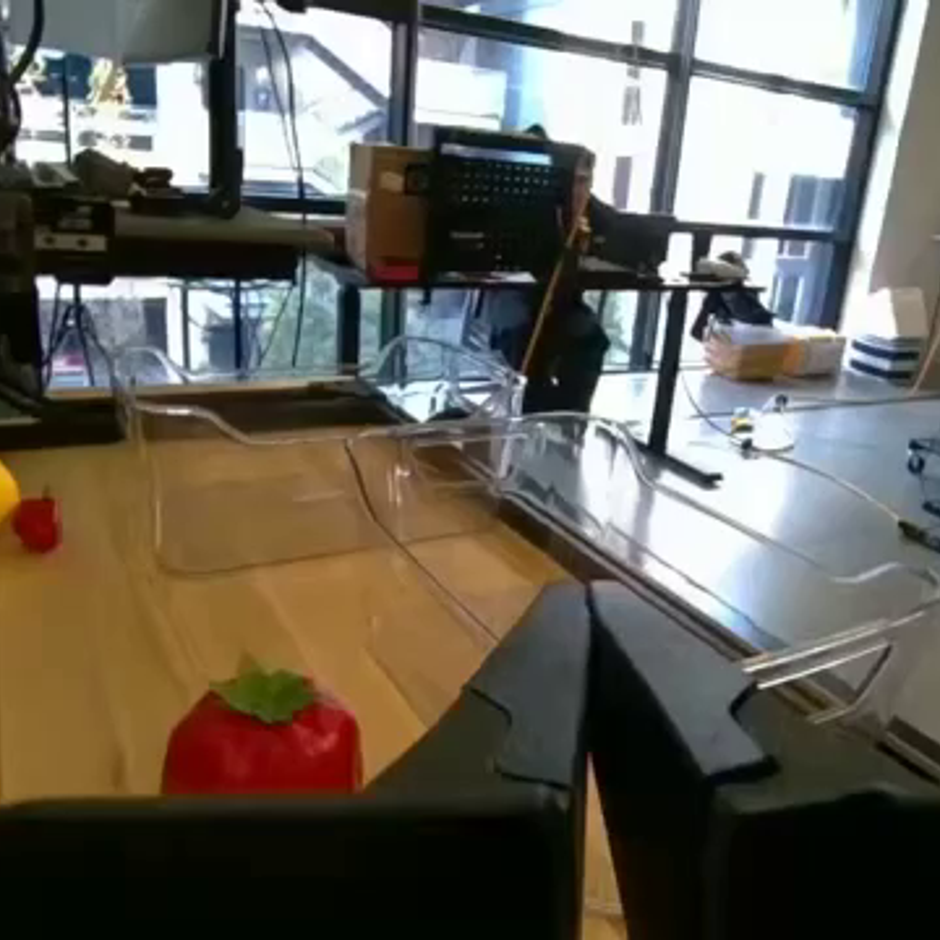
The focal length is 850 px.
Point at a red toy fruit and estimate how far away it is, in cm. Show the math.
Position in the image: (267, 740)
Edges: (176, 728), (356, 728)
Size in pixels = 356 - 176 = 180 px
True size ~ 6.2 cm
Depth = focal length * true size / size in pixels = 850 * 6.2 / 180 = 29.3 cm
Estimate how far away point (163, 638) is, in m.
0.434
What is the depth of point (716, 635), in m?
0.456
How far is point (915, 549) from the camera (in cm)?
289.3
